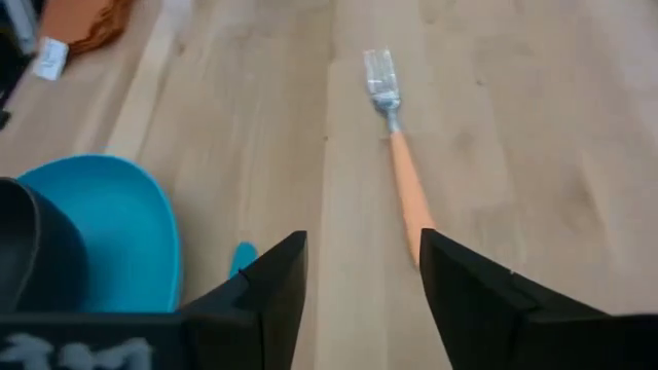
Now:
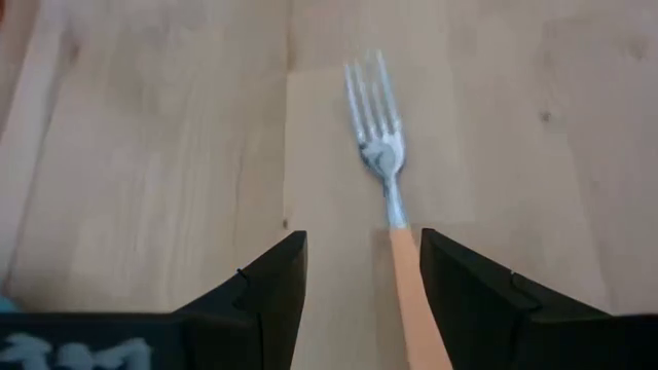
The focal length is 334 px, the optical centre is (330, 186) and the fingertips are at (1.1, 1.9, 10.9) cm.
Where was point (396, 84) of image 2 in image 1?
[397, 65]
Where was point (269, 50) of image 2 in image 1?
[318, 51]
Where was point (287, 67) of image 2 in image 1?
[328, 60]
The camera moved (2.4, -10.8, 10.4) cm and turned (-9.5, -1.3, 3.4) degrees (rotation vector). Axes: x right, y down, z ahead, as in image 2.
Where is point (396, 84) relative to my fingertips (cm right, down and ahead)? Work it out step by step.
Same point in image 1: (397, 65)
Lens distortion: small
Without the rotation = (397, 65) rotated by (9.5, 1.3, -3.4) degrees = (401, -8)
Parallax in y = -8 - 84 = -92 px
Pixels from centre = -8 - 186 = -194 px
Depth = (focal length * move down - pixels from centre * move ahead) / parallax = (334 * (-10.8) - (-194) * 10.4) / (-92) = (-3607.2 - (-2017.6)) / (-92) = -1589.6 / (-92) = 17.3 cm
Right of the camera = (x - centre x) * depth / focal length = (396 - 330) * 17.3 / 334 = 3.4 cm
Down from the camera = (y - centre y) * depth / focal length = (84 - 186) * 17.3 / 334 = -5.3 cm
From the fingertips = (right, down, depth) - fingertips = (3.4, -5.3, 17.3) - (1.1, 1.9, 10.9) = (2.3, -7.2, 6.4) cm
Would closing now pinch that exact spot? no
